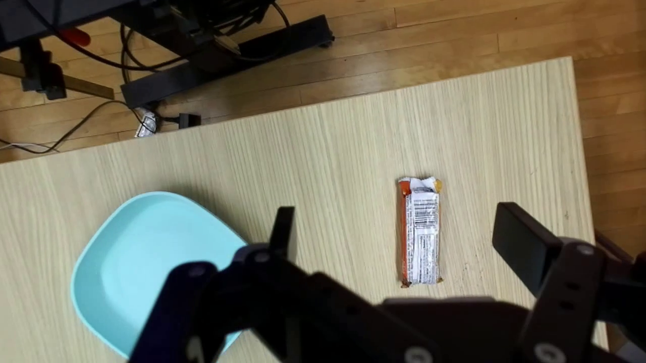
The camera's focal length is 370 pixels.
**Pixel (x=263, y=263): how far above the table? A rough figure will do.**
It's 307 millimetres up.

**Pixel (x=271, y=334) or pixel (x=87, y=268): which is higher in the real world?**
Pixel (x=271, y=334) is higher.

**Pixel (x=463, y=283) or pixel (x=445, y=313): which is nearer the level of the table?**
It's pixel (x=463, y=283).

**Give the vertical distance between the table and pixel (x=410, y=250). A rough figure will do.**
Its height is 24 millimetres.

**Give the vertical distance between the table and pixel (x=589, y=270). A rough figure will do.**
Its height is 319 millimetres.

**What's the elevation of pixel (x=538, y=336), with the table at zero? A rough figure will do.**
Its height is 343 millimetres.

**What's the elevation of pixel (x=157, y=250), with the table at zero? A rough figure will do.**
Its height is 0 millimetres.

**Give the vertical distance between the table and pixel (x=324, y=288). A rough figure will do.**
It's 323 millimetres up.

